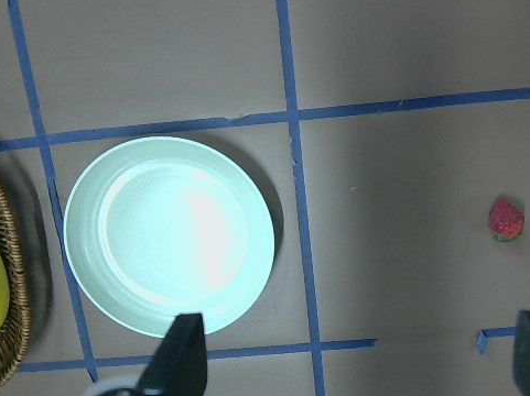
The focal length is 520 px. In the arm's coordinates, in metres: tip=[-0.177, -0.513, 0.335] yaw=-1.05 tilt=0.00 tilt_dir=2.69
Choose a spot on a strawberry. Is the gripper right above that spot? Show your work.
Strawberry: at (505, 217)
Spot straight below the gripper: (343, 169)
Gap right in the image ~ 0.147 m
Gap up in the image ~ -0.042 m
Image right, in the arm's axes = (cos(yaw), sin(yaw)) = (cos(-1.05), sin(-1.05)) = (0.498, -0.867)
Image up, in the arm's axes = (-sin(yaw), cos(yaw)) = (0.867, 0.498)
Move = gap right * image right + gap up * image up = 0.147 * (0.498, -0.867) + (-0.042) * (0.867, 0.498) = (0.037, -0.148) m
Target = tip + move = (-0.177, -0.513) + (0.037, -0.148) = (-0.140, -0.661) m
Distance to move = sqrt(0.037**2 + (-0.148)**2) = 0.153 m
Lined up (within 0.02 m)? 0.153 >= 0.02, so no
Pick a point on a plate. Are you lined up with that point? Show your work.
Plate: at (170, 230)
Spot straight below the gripper: (343, 169)
Gap right in the image ~ -0.166 m
Gap up in the image ~ -0.057 m
Image right, in the arm's axes = (cos(yaw), sin(yaw)) = (cos(-1.05), sin(-1.05)) = (0.498, -0.867)
Image up, in the arm's axes = (-sin(yaw), cos(yaw)) = (0.867, 0.498)
Move = gap right * image right + gap up * image up = -0.166 * (0.498, -0.867) + (-0.057) * (0.867, 0.498) = (-0.132, 0.116) m
Target = tip + move = (-0.177, -0.513) + (-0.132, 0.116) = (-0.309, -0.397) m
Distance to move = sqrt((-0.132)**2 + 0.116**2) = 0.176 m
Lined up (within 0.02 m)? 0.176 >= 0.02, so no
